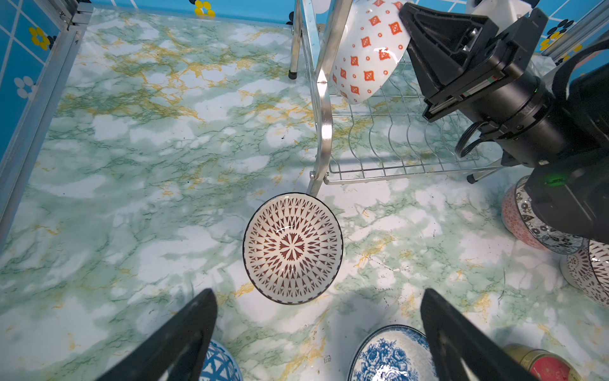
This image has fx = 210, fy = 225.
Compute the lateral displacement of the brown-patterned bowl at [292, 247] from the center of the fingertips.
2.9 cm to the left
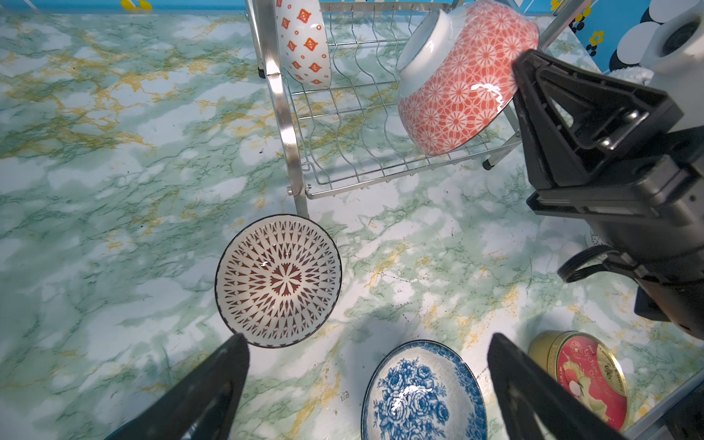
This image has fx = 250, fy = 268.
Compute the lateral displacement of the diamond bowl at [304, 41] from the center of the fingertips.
6.1 cm to the left
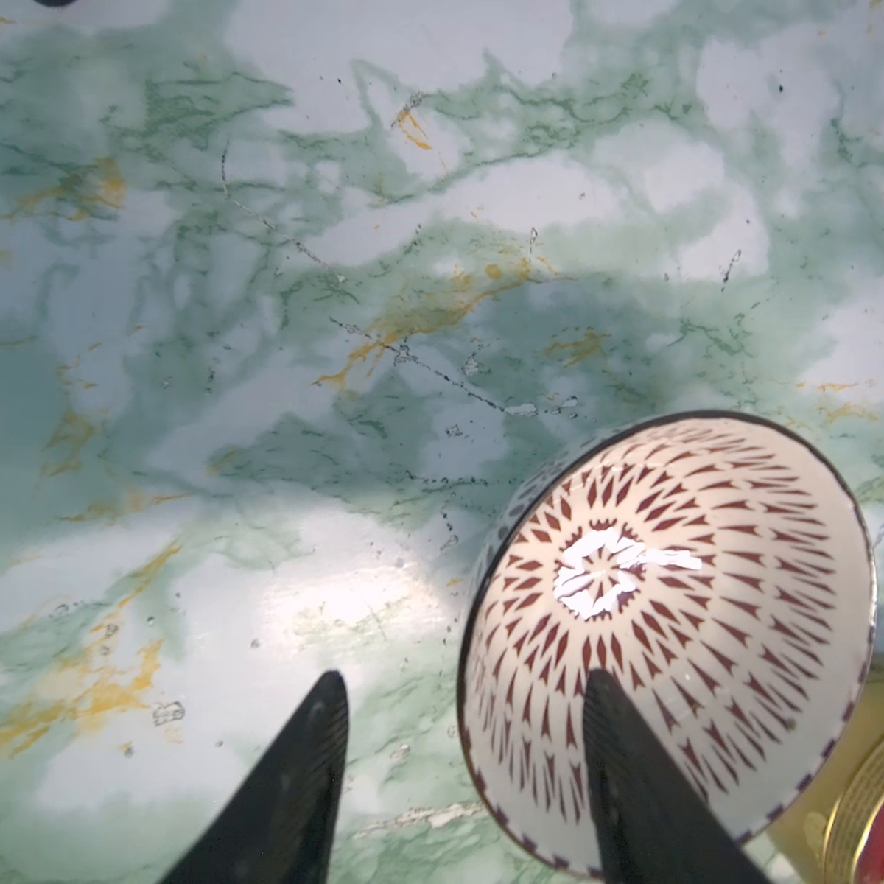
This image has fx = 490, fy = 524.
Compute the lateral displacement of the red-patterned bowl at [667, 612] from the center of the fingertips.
7.1 cm to the right
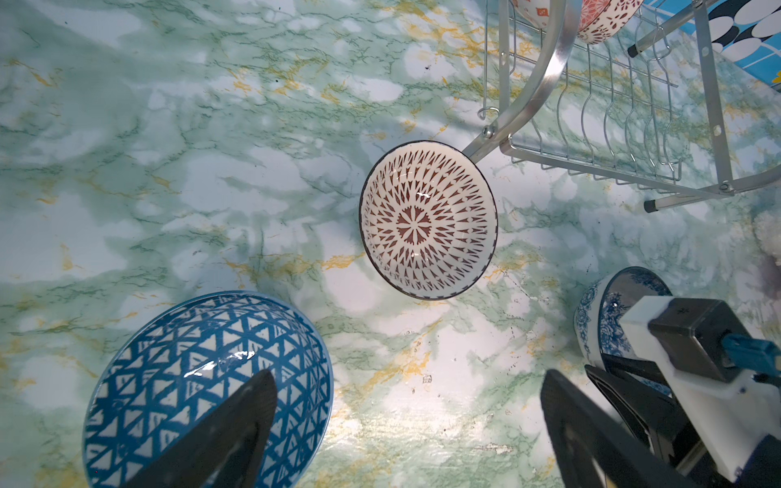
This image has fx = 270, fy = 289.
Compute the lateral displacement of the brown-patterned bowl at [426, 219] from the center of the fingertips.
2.2 cm to the right
